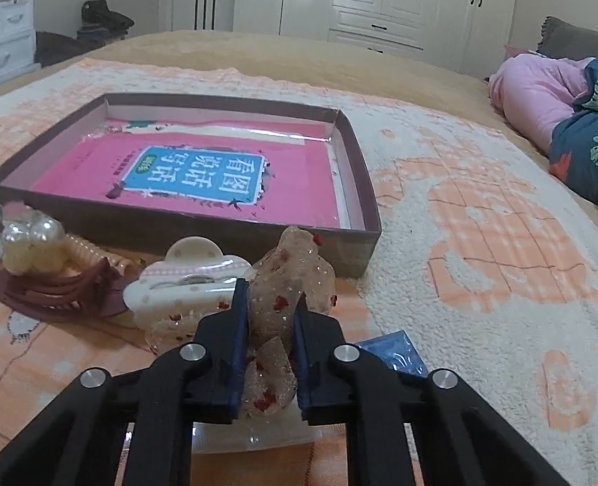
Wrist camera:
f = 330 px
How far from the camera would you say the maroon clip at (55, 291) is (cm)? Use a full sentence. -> Seen from the camera, the maroon clip at (55, 291) lies at a depth of 14.4 cm.
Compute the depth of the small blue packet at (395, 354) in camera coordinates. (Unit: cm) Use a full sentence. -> The camera sees the small blue packet at (395, 354) at a depth of 13.9 cm.
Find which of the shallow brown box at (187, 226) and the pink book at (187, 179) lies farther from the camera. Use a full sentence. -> Between the shallow brown box at (187, 226) and the pink book at (187, 179), the greater distance from the camera belongs to the pink book.
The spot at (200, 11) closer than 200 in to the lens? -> yes
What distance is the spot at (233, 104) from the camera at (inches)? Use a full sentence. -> The estimated depth of the spot at (233, 104) from the camera is 13.8 in.
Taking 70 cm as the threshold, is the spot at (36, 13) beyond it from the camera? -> yes
